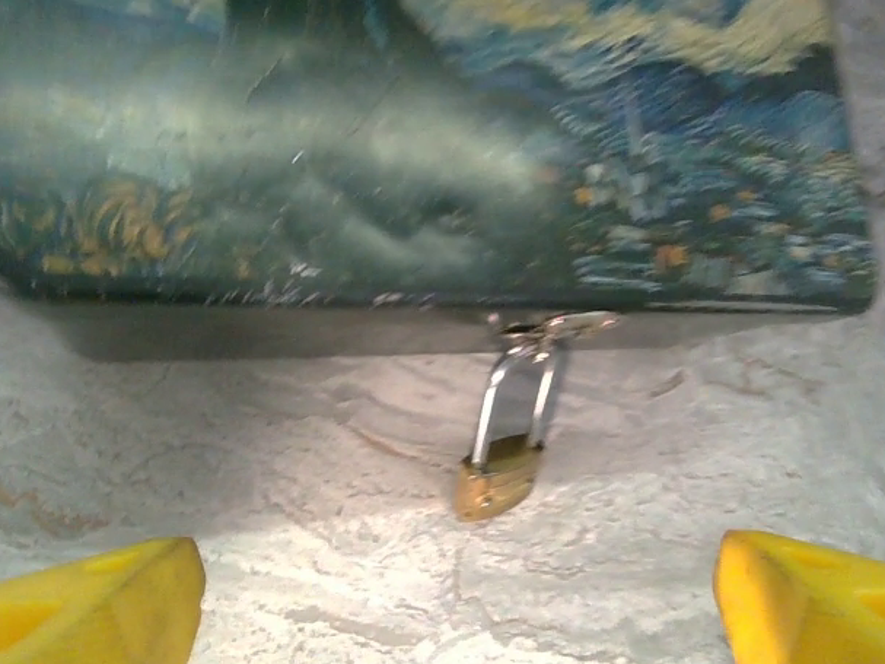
If you cut the photo in half but wanted to keep the part of the painted box at <260, 174>, which half would you throw away, right or left?
right
To protect a centred gripper from the painted box at <260, 174>, on which side should a bumper pad go, right or left?
left
